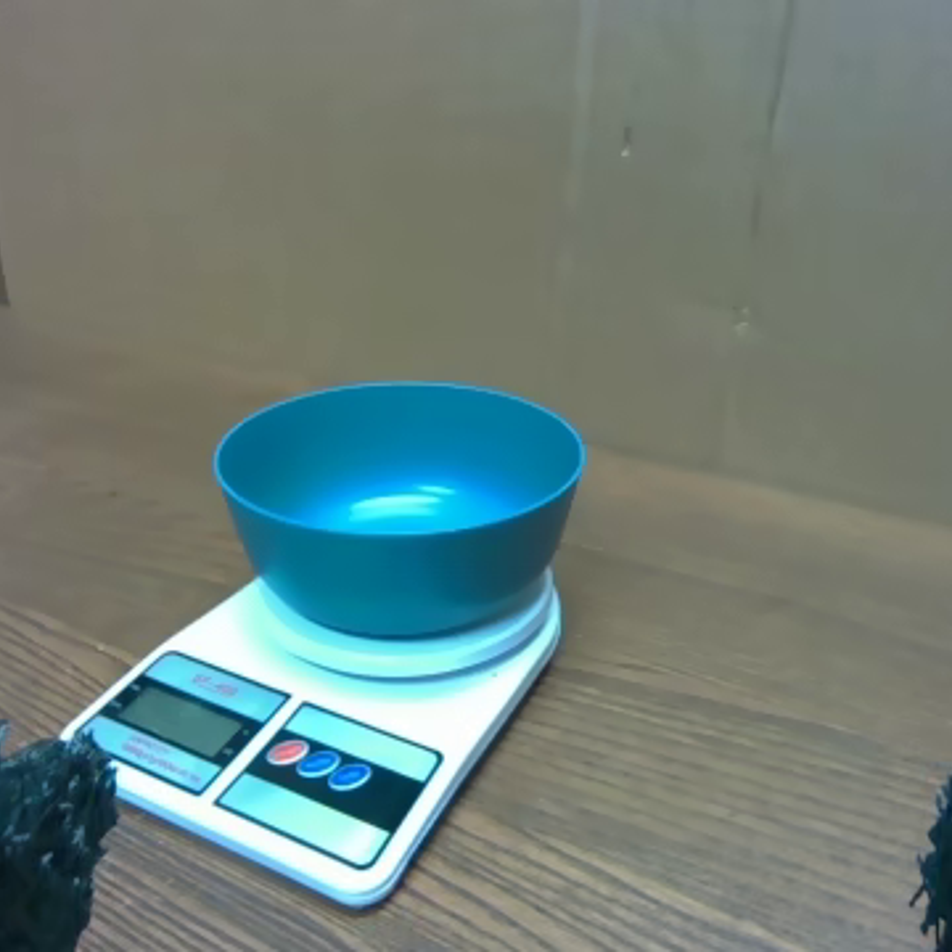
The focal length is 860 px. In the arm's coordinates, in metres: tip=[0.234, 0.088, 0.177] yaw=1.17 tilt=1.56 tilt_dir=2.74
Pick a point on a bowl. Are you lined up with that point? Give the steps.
Bowl: at (395, 479)
Going straight down, the gripper lands: below the image
Offset right in the image ≈ -0.069 m
Offset up in the image ≈ 0.353 m
Image right, in the arm's axes = (cos(yaw), sin(yaw)) = (cos(1.17), sin(1.17)) = (0.390, 0.921)
Image up, in the arm's axes = (-sin(yaw), cos(yaw)) = (-0.921, 0.390)
Move = offset right × image right + offset up × image up = -0.069 × (0.390, 0.921) + 0.353 × (-0.921, 0.390) = (-0.352, 0.074) m
Goal = tip + move = (0.234, 0.088) + (-0.352, 0.074) = (-0.118, 0.162) m
Length of the move = √((-0.352)² + 0.074²) = 0.360 m
Lined up (within 0.02 m)? 0.360 ≥ 0.02, so no
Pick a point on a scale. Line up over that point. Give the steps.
Scale: at (294, 736)
Going straight down, the gripper lands: below the image
Offset right in the image ≈ -0.084 m
Offset up in the image ≈ 0.189 m
Image right, in the arm's axes = (cos(yaw), sin(yaw)) = (cos(1.17), sin(1.17)) = (0.390, 0.921)
Image up, in the arm's axes = (-sin(yaw), cos(yaw)) = (-0.921, 0.390)
Move = offset right × image right + offset up × image up = -0.084 × (0.390, 0.921) + 0.189 × (-0.921, 0.390) = (-0.207, -0.004) m
Goal = tip + move = (0.234, 0.088) + (-0.207, -0.004) = (0.027, 0.084) m
Length of the move = √((-0.207)² + (-0.004)²) = 0.207 m
Already lined up (within 0.02 m)? 0.207 ≥ 0.02, so no
